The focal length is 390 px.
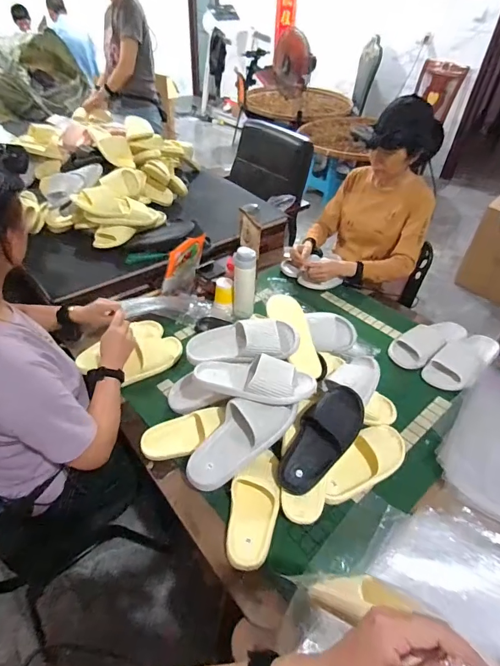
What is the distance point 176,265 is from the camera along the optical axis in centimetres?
114.3

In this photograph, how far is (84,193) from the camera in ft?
3.90

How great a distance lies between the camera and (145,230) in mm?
1285

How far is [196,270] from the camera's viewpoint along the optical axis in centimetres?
127.5

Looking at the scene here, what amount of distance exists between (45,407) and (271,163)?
60.57 inches

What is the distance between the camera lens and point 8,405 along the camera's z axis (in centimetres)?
67.3

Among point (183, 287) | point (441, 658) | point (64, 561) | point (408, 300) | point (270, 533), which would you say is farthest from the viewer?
point (408, 300)

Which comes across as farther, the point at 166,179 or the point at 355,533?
the point at 166,179

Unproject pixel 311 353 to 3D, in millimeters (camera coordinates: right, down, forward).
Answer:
(142, 50, 900)

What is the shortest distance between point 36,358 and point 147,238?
0.67m

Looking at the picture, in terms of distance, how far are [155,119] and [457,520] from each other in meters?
2.34

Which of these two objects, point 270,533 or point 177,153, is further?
point 177,153

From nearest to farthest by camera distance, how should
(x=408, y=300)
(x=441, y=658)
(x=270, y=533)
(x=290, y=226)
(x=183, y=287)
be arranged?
1. (x=441, y=658)
2. (x=270, y=533)
3. (x=183, y=287)
4. (x=408, y=300)
5. (x=290, y=226)

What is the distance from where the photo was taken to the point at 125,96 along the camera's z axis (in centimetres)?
210.5

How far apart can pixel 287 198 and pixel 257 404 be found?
1.27 m

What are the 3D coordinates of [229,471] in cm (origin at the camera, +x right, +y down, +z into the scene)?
(-4.0, 27.4, 75.0)

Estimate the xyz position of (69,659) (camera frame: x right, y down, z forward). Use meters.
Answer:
(-0.479, 0.865, 0.984)

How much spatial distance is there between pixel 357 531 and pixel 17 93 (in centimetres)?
268.3

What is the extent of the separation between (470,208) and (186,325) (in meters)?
2.06

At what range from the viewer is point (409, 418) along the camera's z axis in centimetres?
93.0

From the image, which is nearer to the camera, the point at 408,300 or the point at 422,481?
the point at 422,481

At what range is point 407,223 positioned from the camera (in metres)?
1.29

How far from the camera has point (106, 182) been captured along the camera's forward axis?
51.45 inches
